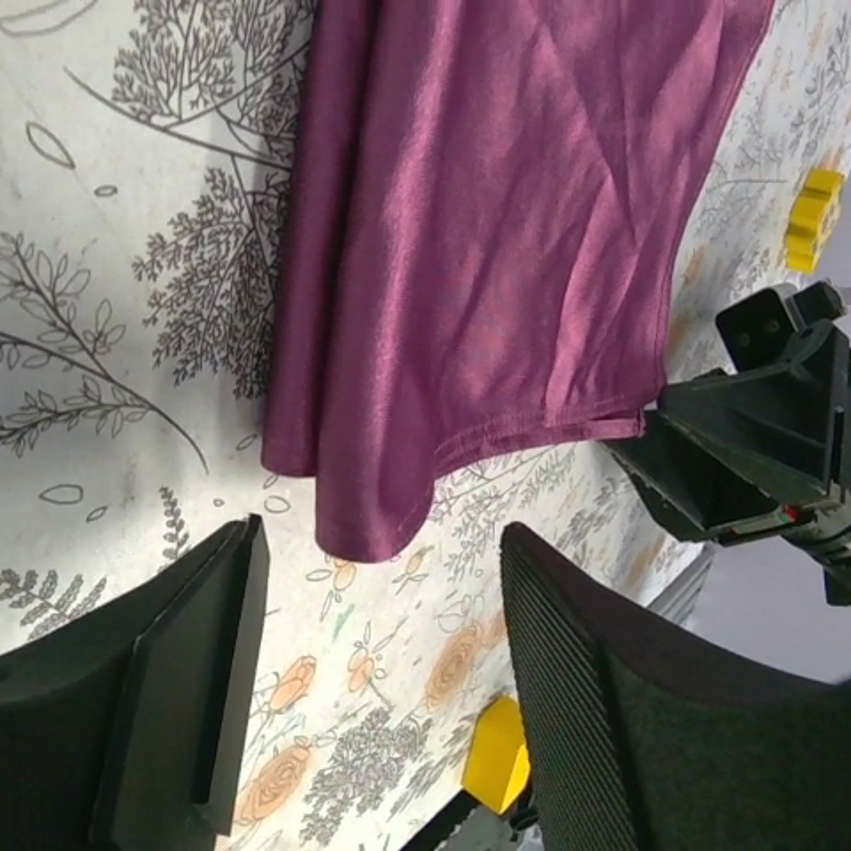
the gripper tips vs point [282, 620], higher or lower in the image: higher
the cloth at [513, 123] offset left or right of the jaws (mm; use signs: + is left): -34
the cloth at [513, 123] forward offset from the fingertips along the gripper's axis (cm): 10.7
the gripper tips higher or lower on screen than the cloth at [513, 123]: lower
